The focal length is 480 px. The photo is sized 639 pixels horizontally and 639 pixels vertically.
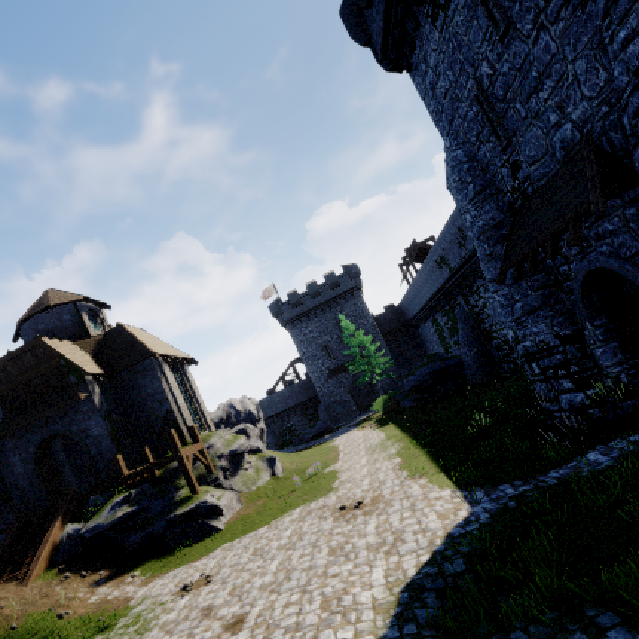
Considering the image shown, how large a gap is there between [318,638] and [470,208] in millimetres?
14000

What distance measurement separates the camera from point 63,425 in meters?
24.1

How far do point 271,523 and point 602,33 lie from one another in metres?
16.1

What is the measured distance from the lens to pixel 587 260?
12.8 meters

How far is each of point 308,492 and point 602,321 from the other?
12494mm

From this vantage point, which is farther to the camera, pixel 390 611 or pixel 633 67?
pixel 633 67

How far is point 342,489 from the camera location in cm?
1792

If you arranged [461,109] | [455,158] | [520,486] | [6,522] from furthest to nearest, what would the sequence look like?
1. [6,522]
2. [455,158]
3. [461,109]
4. [520,486]

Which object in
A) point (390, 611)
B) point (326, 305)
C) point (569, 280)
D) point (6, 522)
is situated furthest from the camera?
point (326, 305)

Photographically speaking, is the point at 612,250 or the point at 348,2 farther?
the point at 348,2

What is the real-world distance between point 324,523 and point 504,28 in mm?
13384

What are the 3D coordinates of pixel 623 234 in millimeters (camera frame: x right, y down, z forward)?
(6323, -1698, 11329)

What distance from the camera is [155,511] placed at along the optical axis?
19.5 metres

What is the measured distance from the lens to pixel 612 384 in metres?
13.9

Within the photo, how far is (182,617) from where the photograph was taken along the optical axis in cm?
1078

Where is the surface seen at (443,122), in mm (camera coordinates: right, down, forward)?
(4015, -6510, 17661)

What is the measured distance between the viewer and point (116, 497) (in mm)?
19344

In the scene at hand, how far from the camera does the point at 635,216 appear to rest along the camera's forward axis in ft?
35.3

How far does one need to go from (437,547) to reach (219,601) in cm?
555

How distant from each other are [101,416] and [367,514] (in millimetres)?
16991

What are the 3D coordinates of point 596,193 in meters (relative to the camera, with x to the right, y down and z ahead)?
(4.96, -2.20, 9.79)

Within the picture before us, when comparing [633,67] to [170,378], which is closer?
[633,67]

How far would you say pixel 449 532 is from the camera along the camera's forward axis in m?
10.1
